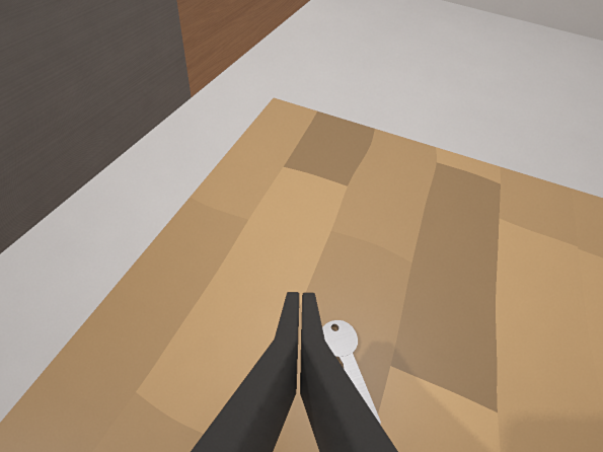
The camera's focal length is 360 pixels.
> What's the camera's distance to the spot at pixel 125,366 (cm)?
15.9 centimetres
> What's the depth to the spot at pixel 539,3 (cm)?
47.3 centimetres
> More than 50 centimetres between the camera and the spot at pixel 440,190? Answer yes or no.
no
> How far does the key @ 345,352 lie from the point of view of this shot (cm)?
17.0 centimetres
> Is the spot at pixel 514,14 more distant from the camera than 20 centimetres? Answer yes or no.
yes
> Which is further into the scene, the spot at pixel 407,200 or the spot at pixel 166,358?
the spot at pixel 407,200
